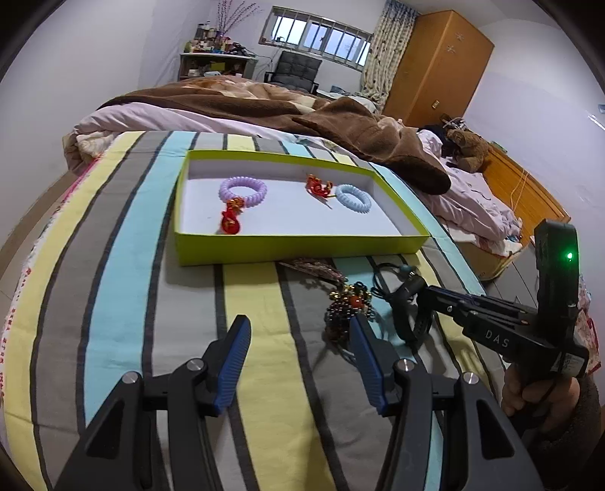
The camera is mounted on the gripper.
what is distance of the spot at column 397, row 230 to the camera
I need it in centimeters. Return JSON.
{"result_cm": 30.2}

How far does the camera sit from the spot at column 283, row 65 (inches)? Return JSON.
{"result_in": 70.8}

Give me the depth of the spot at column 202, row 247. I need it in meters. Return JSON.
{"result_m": 0.159}

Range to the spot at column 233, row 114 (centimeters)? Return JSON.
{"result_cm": 60.9}

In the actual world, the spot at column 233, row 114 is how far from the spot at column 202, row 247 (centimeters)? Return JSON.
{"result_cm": 65.1}

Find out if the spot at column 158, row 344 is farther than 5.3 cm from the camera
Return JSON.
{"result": true}

